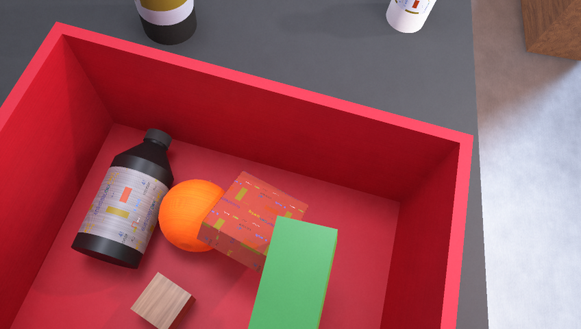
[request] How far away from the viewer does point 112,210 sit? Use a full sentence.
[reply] The camera sees point 112,210 at a depth of 43.1 cm.
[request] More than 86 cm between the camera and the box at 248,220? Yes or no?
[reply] No.
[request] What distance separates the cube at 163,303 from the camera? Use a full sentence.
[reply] The cube at 163,303 has a depth from the camera of 42.5 cm.
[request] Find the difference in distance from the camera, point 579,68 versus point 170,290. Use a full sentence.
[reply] The offset in depth of point 579,68 relative to point 170,290 is 104.2 cm.
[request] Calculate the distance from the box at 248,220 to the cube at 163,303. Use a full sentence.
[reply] As the crow flies, the box at 248,220 to the cube at 163,303 is 12.3 cm.
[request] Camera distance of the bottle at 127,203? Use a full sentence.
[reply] The z-distance from the camera to the bottle at 127,203 is 43.7 cm.
